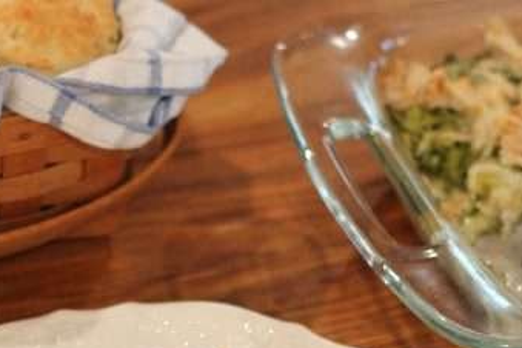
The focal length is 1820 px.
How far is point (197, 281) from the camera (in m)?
0.908
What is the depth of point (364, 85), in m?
0.981
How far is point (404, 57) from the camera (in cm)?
101.4
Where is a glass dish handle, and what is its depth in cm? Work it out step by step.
Position in the image: (359, 202)
Edge pixels: (333, 119), (382, 273)
Size in the image = sqrt((382 - 333)^2 + (273 - 119)^2) = 162 px
True size ≈ 7.7 cm
Depth = focal length * true size / size in the image = 1820 * 7.7 / 162 = 86.5 cm
